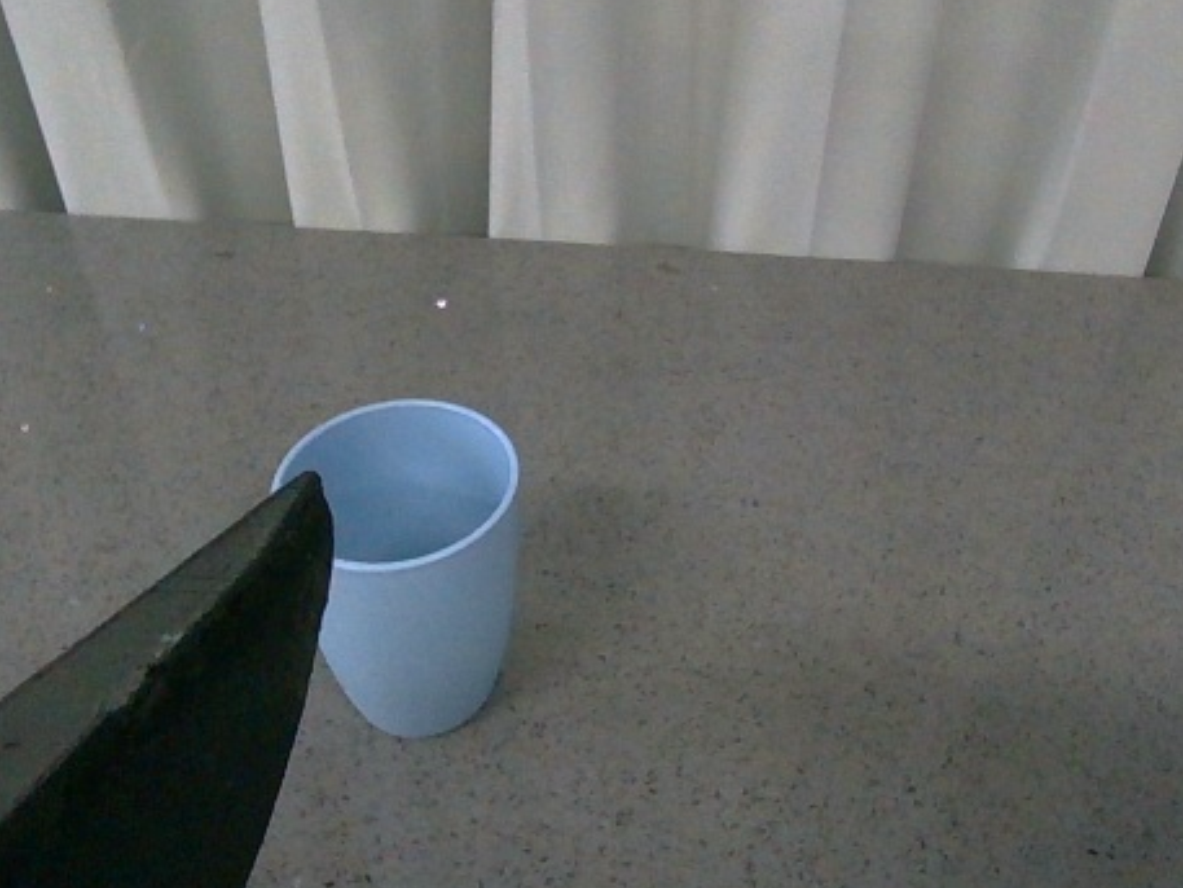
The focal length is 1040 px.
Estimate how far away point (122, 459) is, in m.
0.495
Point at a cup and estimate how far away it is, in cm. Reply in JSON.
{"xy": [418, 475], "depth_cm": 38.3}
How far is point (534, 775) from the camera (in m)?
0.364
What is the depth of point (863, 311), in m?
0.633
